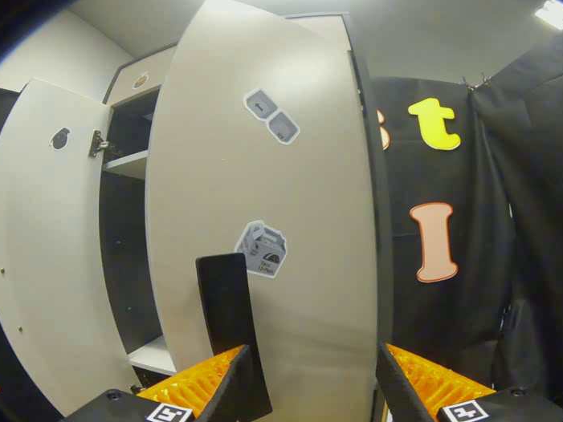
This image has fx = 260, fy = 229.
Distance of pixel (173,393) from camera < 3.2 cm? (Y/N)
N
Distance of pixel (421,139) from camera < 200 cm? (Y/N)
Y
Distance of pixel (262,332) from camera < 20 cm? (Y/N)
N
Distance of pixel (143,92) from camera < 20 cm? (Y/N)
N
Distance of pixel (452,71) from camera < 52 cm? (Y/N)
N
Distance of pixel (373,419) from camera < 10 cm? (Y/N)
N
